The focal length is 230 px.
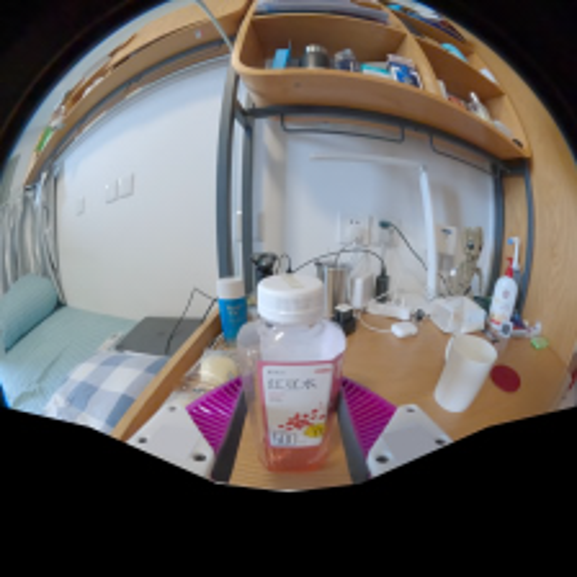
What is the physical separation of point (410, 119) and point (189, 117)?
64.9 centimetres

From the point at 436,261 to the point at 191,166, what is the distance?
0.75m

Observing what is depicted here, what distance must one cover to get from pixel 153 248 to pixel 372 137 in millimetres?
709

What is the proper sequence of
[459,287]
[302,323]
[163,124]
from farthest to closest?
[163,124], [459,287], [302,323]

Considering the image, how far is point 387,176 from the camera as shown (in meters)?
0.52

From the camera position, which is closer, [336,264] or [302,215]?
[336,264]

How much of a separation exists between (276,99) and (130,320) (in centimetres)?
86.2

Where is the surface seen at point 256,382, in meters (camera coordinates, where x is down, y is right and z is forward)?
(0.055, -0.019, 0.122)

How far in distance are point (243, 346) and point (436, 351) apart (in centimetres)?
39.5

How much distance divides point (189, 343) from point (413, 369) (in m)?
0.37

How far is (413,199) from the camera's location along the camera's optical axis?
0.53m

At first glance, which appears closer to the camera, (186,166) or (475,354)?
(475,354)

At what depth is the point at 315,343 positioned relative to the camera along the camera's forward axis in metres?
0.12

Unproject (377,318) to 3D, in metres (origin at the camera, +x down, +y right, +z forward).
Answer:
(0.072, 0.209, 0.505)

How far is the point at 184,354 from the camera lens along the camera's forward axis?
0.30 meters

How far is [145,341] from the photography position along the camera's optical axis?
0.53 m

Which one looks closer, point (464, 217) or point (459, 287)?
point (459, 287)

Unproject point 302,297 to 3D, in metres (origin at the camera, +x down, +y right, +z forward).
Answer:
(0.005, 0.007, 0.117)

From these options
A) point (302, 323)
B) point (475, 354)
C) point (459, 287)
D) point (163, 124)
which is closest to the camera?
point (302, 323)

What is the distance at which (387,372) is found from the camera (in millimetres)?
316

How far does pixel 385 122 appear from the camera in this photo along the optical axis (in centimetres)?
37.8

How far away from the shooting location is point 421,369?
1.017 feet

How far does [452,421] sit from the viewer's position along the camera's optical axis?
19.1cm
